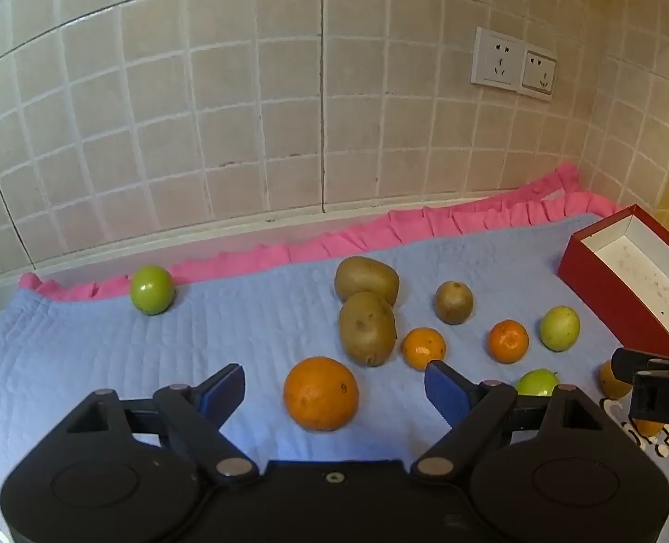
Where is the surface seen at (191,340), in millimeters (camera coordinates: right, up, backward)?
(-139, -66, -309)

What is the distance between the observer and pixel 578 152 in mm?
515

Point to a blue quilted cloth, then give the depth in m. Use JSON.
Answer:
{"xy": [250, 322], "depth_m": 0.335}

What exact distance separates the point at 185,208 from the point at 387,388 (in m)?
0.318

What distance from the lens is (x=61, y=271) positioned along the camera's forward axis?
36.5 centimetres

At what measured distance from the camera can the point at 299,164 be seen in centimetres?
41.2

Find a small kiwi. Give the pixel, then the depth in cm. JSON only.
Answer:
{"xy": [454, 302], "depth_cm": 32.7}

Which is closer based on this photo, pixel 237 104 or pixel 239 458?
pixel 239 458

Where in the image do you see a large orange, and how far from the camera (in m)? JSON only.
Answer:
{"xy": [322, 394], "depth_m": 0.230}

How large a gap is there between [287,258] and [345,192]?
0.415ft

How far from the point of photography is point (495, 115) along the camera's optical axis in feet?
1.416

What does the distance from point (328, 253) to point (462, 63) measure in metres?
0.314

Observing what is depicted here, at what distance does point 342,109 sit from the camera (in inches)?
15.00

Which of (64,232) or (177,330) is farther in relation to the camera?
(64,232)

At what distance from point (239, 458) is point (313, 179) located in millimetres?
403

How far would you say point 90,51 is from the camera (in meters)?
0.241

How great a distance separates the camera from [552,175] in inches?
20.72

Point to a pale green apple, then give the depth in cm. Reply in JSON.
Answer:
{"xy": [560, 329], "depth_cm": 29.2}

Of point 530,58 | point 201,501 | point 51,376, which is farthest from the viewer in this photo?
point 530,58

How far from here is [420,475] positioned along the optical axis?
0.181ft

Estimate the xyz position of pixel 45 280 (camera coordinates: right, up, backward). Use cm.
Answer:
(-37.3, -0.8, -32.6)
